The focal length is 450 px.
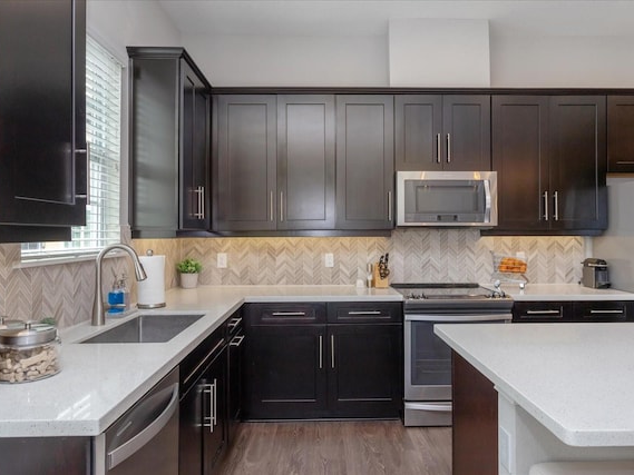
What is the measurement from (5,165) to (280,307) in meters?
2.18

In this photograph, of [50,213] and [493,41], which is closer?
[50,213]

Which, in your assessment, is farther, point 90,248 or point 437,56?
point 437,56

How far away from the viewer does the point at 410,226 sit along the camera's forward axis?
332 centimetres

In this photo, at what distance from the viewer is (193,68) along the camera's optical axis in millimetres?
2921

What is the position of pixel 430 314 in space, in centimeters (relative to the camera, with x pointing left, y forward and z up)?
(-78, 304, -53)

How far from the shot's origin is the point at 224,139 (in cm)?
340

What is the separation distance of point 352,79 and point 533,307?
7.55 ft

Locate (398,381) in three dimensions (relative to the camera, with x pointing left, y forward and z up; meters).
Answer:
(-0.57, 3.11, -1.00)

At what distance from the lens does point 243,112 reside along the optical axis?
3.40 metres

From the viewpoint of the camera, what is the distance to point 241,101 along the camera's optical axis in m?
3.40

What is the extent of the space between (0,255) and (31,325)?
1.76 ft

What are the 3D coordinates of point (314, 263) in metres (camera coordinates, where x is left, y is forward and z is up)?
(0.02, 3.72, -0.21)

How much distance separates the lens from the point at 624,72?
12.3ft

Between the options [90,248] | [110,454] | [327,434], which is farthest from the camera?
[327,434]

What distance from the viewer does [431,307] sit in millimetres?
3045

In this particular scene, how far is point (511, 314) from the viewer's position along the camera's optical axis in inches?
121

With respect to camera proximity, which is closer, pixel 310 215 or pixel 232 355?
pixel 232 355

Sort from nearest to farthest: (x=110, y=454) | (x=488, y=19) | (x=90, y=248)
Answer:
(x=110, y=454) < (x=90, y=248) < (x=488, y=19)

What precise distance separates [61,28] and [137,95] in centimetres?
140

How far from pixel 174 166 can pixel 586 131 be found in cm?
301

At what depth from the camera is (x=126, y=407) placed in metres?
1.21

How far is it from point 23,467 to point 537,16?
4069 mm
